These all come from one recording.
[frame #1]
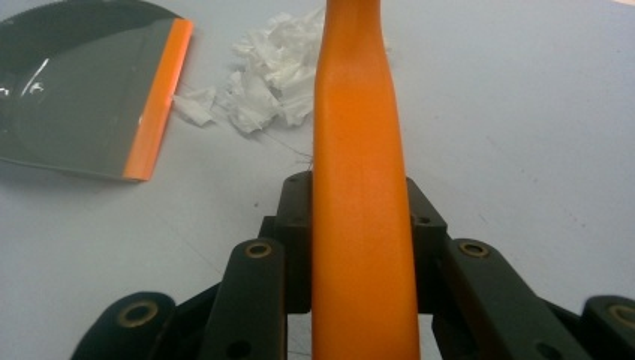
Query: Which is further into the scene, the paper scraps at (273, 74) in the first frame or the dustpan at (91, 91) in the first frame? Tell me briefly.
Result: The dustpan is the more distant one.
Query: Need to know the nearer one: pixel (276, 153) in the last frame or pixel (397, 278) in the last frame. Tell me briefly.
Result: Pixel (397, 278) in the last frame.
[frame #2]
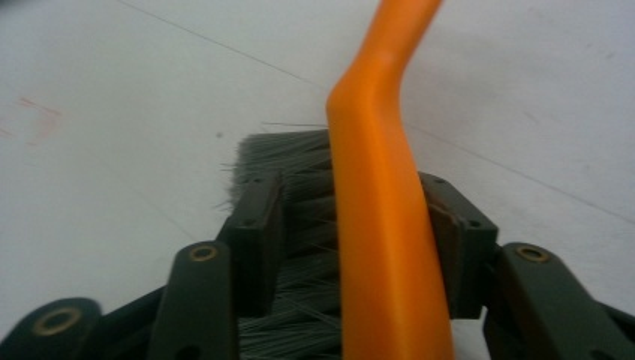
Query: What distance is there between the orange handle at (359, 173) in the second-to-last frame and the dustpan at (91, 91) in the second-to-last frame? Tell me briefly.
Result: I'd say 30.0 cm.
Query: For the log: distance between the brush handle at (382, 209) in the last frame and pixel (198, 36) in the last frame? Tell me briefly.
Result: My estimate is 17.5 cm.
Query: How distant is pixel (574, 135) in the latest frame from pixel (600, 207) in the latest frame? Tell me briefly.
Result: The distance is about 3.0 cm.
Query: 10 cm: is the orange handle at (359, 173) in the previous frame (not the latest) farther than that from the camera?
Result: Nope.
